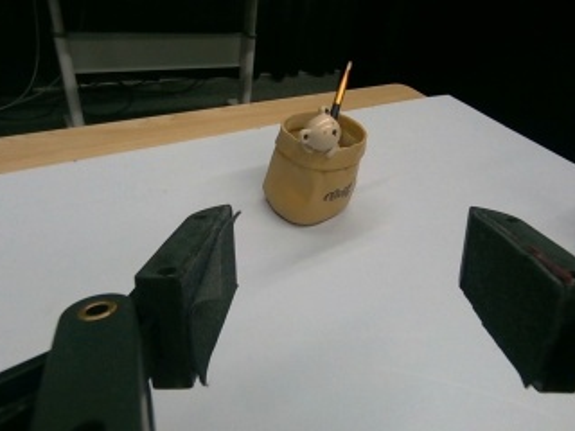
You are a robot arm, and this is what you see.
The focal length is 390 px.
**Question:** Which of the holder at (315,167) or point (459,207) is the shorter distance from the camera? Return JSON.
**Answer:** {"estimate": "holder at (315,167)"}

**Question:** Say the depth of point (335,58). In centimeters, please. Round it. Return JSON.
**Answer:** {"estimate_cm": 251}

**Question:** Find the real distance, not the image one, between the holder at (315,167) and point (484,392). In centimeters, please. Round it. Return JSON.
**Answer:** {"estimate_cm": 20}

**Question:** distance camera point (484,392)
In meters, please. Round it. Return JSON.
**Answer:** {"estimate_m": 0.25}

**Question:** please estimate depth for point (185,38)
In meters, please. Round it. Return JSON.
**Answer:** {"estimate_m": 1.63}

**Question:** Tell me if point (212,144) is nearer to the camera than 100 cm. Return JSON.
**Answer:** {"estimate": true}

